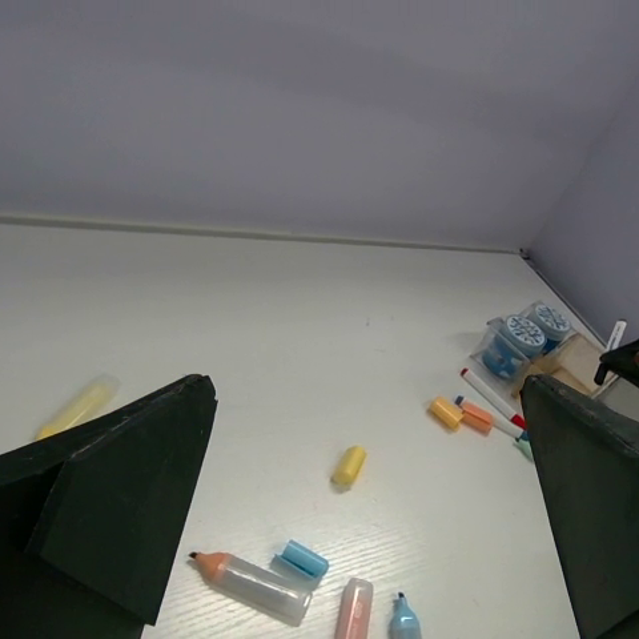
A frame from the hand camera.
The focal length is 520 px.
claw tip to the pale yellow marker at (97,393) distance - 0.422 meters.
